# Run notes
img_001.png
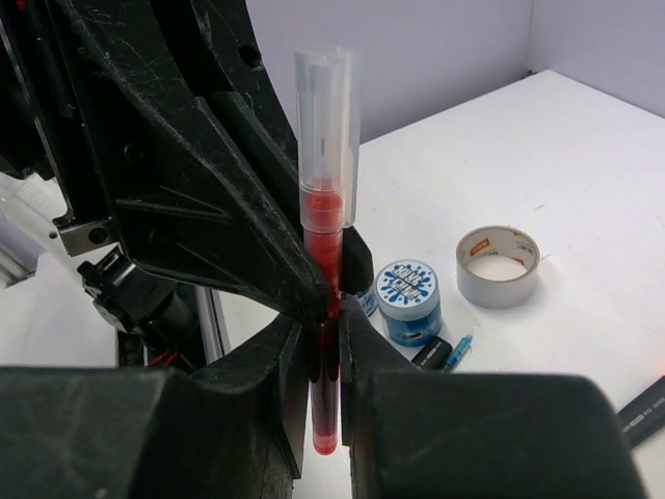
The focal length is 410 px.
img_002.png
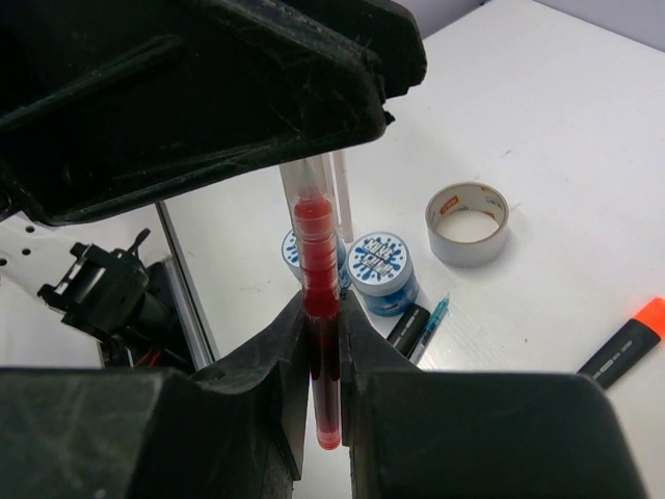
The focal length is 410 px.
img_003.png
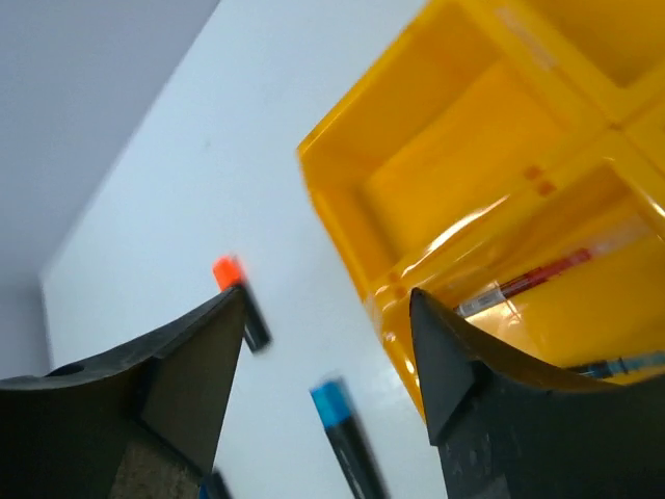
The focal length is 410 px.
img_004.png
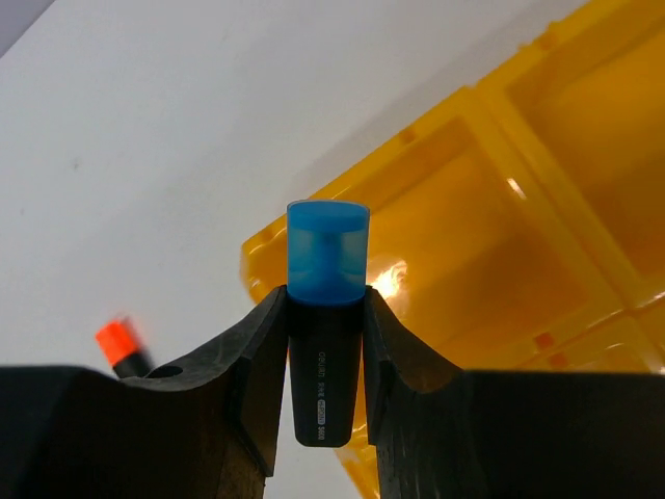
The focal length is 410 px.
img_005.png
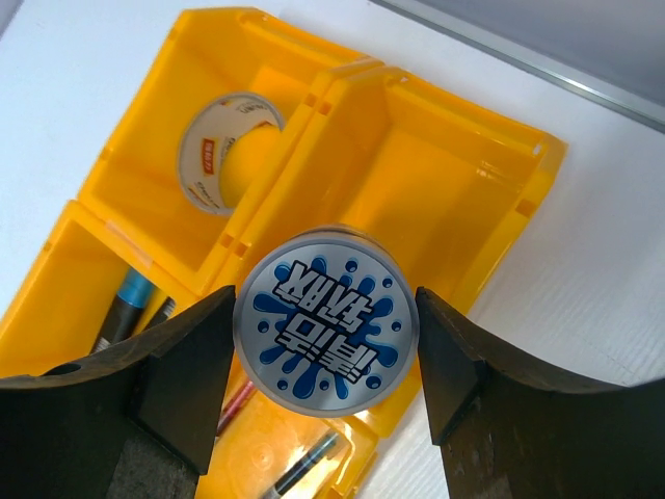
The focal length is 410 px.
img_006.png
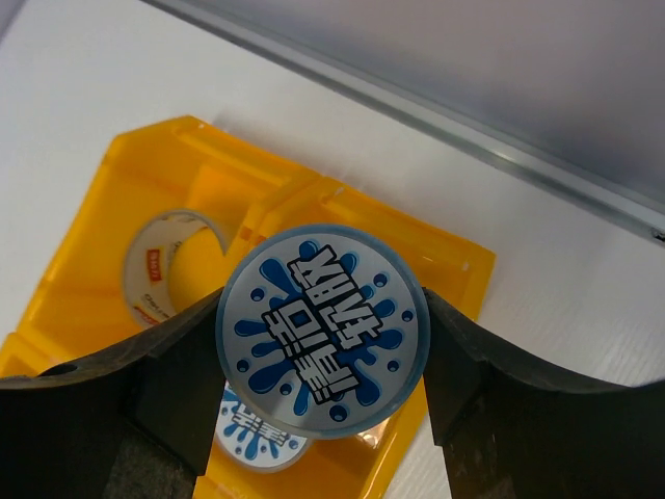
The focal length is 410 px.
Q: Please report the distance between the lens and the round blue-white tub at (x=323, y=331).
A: 115 millimetres.
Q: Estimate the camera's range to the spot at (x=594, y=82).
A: 221 millimetres.
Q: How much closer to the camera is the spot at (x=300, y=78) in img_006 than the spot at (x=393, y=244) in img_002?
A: 85 millimetres.
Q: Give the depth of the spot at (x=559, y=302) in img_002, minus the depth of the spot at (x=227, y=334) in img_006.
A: 280 millimetres.
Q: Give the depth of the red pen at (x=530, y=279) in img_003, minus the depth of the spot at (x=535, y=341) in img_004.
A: 73 millimetres.
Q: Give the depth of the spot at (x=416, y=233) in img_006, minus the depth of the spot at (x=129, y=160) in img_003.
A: -343 millimetres.
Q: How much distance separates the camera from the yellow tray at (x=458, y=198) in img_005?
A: 261 millimetres.
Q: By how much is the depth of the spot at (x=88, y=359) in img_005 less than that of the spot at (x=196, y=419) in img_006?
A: 22 millimetres.
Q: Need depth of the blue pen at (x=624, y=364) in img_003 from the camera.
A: 217 millimetres.
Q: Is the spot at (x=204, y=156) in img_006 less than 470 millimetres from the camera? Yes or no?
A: Yes.
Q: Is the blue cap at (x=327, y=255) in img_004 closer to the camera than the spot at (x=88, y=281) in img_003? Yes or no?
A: Yes.
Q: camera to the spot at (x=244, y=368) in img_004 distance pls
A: 80 millimetres.
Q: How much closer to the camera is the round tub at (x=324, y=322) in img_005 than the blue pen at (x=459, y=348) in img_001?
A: 277 millimetres.
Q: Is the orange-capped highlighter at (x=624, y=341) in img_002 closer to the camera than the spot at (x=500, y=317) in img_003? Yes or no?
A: No.
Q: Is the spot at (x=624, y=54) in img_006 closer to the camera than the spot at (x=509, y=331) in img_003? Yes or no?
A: Yes.
